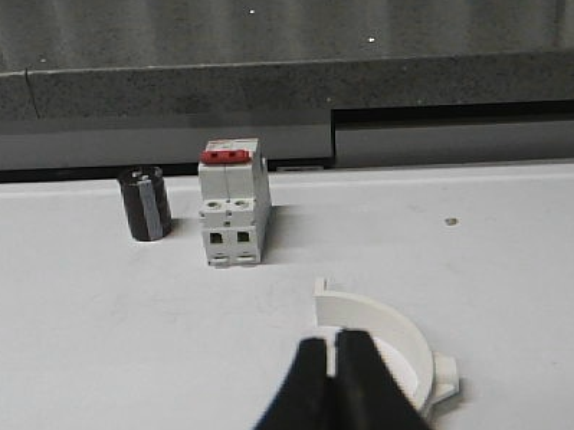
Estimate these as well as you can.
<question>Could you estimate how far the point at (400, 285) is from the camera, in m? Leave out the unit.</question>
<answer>0.434</answer>
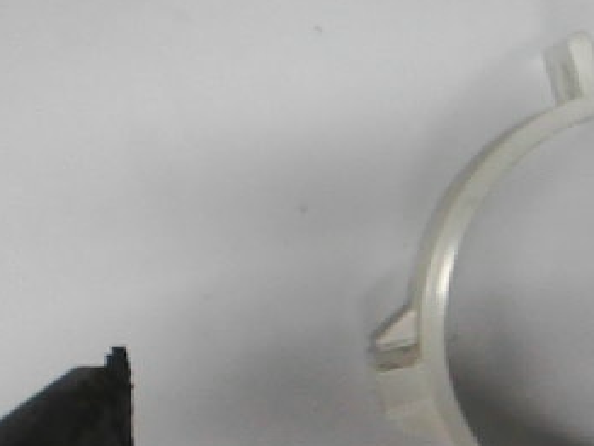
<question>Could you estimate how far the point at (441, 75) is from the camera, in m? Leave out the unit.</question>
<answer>0.219</answer>
